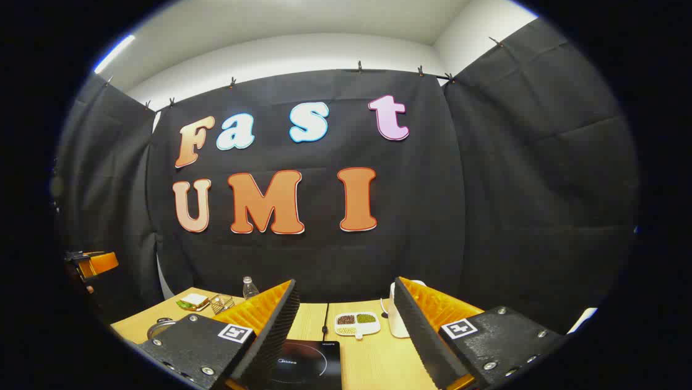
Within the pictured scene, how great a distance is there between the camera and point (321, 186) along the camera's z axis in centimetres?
87.3

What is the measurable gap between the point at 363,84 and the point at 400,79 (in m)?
0.237

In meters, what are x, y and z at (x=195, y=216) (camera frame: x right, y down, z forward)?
(-0.779, 0.129, 0.810)

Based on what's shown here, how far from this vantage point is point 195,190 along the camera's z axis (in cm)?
81.8

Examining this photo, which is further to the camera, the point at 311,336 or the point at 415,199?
the point at 415,199

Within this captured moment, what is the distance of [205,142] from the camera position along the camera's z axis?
33.41 inches

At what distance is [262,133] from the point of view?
34.68 inches

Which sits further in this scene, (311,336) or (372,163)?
(372,163)

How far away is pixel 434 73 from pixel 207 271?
6.366 feet

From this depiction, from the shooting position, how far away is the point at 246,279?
0.592 m

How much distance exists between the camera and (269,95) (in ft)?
2.956

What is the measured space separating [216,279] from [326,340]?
0.709 m

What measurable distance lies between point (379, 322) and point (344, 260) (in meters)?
0.364

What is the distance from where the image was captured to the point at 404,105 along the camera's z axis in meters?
0.928

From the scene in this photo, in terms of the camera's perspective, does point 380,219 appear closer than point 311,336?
No

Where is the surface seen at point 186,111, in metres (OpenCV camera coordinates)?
(-1.004, -0.602, 0.836)

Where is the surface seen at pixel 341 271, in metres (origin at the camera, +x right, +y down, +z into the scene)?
(-0.017, 0.395, 0.849)

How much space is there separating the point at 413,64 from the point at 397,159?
840mm

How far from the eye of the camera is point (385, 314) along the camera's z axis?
0.624 m

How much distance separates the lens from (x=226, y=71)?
0.938 metres

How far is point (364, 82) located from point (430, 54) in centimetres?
74.0
